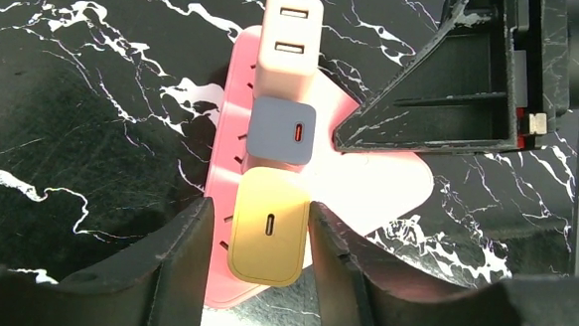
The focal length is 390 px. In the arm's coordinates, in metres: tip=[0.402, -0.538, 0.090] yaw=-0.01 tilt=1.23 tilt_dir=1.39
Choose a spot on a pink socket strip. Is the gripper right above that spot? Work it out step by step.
Pink socket strip: pixel (363, 181)
Spot straight below the gripper: (260, 209)
Offset right in the image ~ 0.066 m
Offset up in the image ~ 0.024 m
Image right, in the arm's axes = (cos(yaw), sin(yaw)) = (cos(-0.01), sin(-0.01)) = (1.000, -0.010)
Image up, in the arm's axes = (-sin(yaw), cos(yaw)) = (0.010, 1.000)
Move = offset right * image right + offset up * image up = 0.066 * (1.000, -0.010) + 0.024 * (0.010, 1.000) = (0.066, 0.023) m
Target = tip + move = (0.402, -0.538) + (0.066, 0.023) = (0.468, -0.515) m
Length of the move = sqrt(0.066**2 + 0.023**2) = 0.070 m
Lined up (within 0.02 m)? 0.070 >= 0.02, so no
